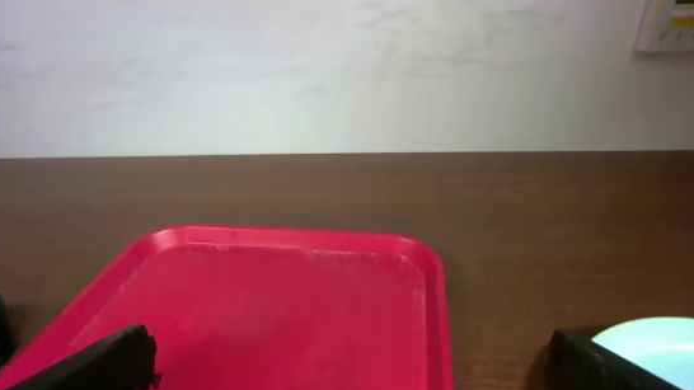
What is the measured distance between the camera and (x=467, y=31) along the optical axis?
544mm

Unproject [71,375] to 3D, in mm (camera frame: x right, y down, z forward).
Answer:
(-46, 30, 69)

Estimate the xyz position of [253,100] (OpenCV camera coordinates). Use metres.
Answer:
(-0.138, -0.139, 0.611)

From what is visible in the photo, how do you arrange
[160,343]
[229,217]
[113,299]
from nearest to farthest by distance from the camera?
[160,343] → [113,299] → [229,217]

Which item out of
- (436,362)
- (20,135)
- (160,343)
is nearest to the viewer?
(436,362)

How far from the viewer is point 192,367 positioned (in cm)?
29.7

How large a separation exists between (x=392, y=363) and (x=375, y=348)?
1.8 cm

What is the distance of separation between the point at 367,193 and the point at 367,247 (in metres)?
0.129

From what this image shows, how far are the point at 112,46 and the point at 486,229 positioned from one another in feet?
1.848

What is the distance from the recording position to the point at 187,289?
1.223 ft

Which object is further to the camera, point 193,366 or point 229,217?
point 229,217

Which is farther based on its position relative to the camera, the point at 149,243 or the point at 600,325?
the point at 149,243

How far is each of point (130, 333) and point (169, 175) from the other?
55.5cm

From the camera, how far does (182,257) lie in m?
0.414

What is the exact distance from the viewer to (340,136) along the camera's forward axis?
0.628 metres

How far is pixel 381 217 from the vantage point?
471 mm

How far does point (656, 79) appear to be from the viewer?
21.85 inches

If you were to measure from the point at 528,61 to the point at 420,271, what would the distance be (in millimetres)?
355

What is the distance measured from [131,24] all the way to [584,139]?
667 millimetres

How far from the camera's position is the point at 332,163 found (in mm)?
608

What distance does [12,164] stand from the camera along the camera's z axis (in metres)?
0.659

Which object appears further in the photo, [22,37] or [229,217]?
[22,37]

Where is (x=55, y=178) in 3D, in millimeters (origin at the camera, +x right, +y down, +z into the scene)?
(-430, -24, 603)
